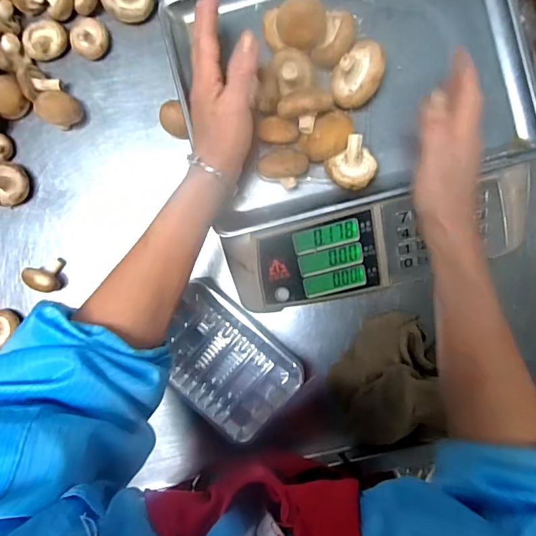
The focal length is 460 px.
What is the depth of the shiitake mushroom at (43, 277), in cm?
56.7
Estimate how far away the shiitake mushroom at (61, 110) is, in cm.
55.9
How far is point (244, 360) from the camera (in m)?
0.532
